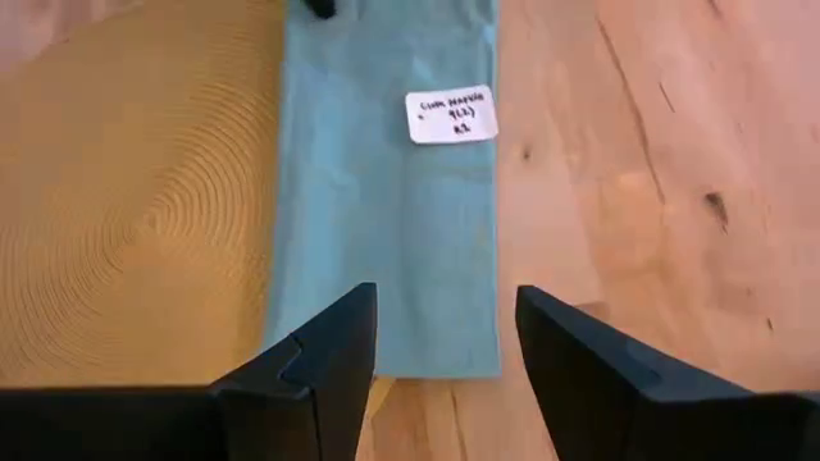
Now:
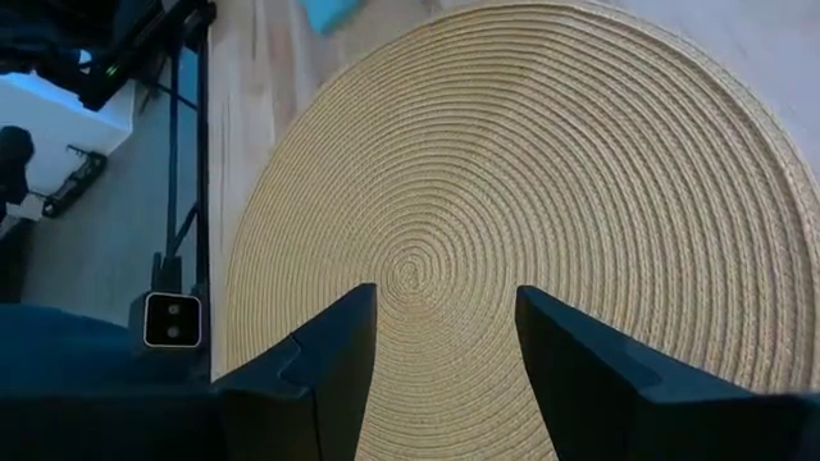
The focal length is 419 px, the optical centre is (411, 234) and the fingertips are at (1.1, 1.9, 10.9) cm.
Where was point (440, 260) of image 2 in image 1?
[177, 209]
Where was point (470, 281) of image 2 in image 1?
[203, 227]
